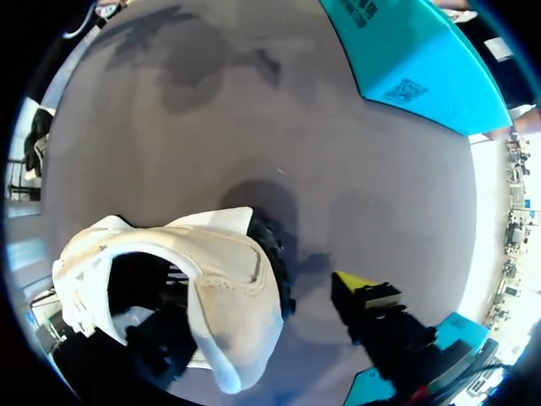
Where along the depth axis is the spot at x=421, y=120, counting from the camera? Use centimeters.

17.6 centimeters

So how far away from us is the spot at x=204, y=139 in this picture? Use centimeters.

14.3 centimeters

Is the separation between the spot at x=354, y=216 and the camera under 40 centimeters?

yes

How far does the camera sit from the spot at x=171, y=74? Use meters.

0.132 meters

